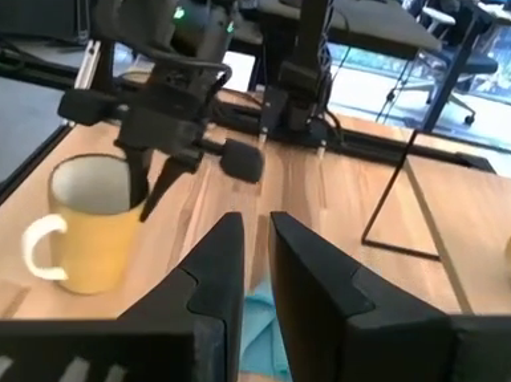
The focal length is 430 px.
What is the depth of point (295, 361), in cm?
8.3
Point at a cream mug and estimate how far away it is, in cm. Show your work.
Pixel: (89, 226)
Edges: (49, 207), (135, 240)
Size in the image = sqrt((135 - 49)^2 + (240 - 207)^2) = 92 px
True size ≈ 8.4 cm
Depth = focal length * true size / size in the image = 430 * 8.4 / 92 = 39.3 cm
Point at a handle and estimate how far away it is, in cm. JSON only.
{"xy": [51, 223], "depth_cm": 37.6}
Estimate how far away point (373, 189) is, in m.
0.715
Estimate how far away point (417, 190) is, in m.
0.460
